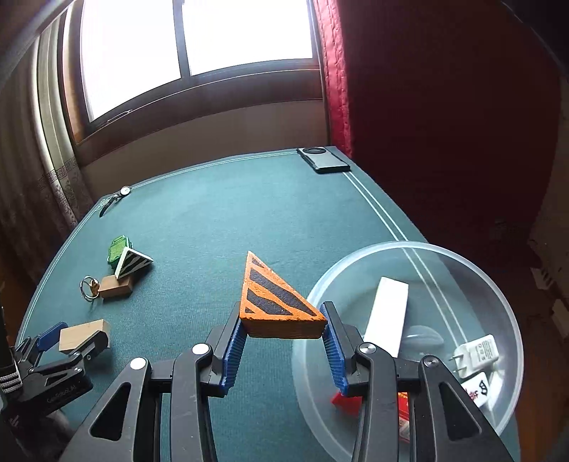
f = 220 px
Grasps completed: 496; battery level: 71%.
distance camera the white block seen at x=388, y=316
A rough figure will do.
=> Approximately 169 mm.
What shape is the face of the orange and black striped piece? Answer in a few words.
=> A triangle.
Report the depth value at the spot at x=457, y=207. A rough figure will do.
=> Approximately 600 mm.
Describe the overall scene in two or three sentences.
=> A robot gripper works over a teal tabletop with pale lines along its edges, with a window and curtains behind it. Various small items are scattered on the table, and some more are gathered in a container. Another gripper can be seen reaching in from the side.
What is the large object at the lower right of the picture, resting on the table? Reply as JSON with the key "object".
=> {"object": "clear bowl"}
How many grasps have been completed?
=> 496 grasps have been completed.
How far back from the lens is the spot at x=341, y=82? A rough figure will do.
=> Approximately 395 mm.
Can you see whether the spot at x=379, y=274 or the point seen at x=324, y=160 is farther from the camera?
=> The point seen at x=324, y=160.
